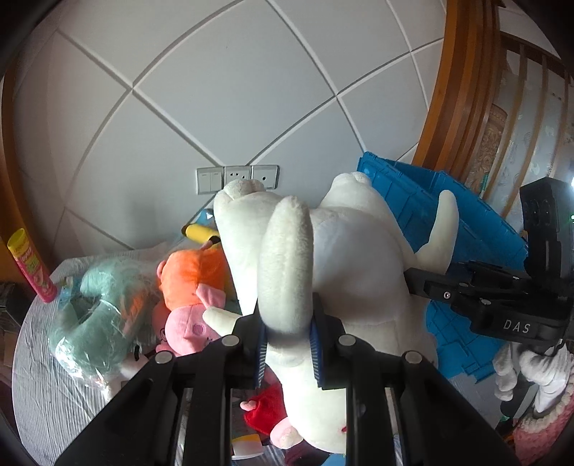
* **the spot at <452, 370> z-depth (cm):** 29.9
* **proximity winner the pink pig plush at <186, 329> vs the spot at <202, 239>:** pink pig plush at <186, 329>
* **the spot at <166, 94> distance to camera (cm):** 41.0
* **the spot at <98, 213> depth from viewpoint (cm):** 51.2
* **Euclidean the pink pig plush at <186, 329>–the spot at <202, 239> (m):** 0.225
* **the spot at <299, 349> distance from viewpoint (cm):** 10.9
